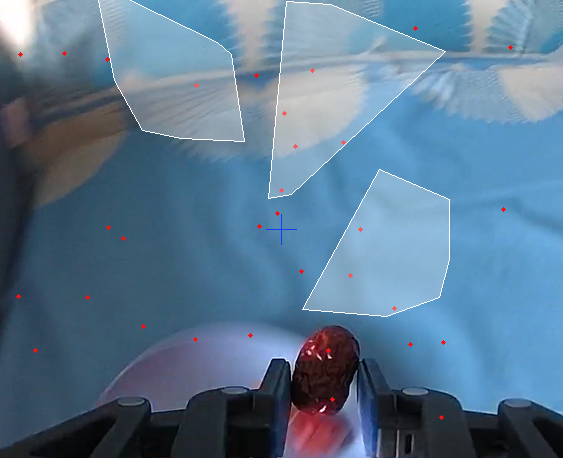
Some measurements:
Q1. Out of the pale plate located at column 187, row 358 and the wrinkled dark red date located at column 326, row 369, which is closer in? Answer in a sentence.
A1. The nearer one is the wrinkled dark red date.

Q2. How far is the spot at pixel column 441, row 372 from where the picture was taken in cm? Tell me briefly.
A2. Roughly 32.2 centimetres from the viewpoint.

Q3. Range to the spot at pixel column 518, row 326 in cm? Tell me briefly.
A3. Maybe 33.6 centimetres.

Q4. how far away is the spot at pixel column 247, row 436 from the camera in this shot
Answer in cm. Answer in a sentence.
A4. The camera is 9.8 centimetres from the spot at pixel column 247, row 436.

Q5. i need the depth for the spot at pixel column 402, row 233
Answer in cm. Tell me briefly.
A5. 41.3 centimetres, roughly.

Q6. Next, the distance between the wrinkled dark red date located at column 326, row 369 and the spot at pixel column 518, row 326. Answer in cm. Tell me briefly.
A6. Close to 26.4 centimetres.

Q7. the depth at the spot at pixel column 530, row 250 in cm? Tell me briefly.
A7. Approximately 38.1 centimetres.

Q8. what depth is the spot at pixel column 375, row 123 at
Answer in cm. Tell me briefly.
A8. Somewhere near 51.4 centimetres.

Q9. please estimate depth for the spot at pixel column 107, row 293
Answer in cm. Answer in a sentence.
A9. It's about 40.0 centimetres away.

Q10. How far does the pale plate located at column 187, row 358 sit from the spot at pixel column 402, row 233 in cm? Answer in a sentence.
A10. It comes to 21.5 centimetres.

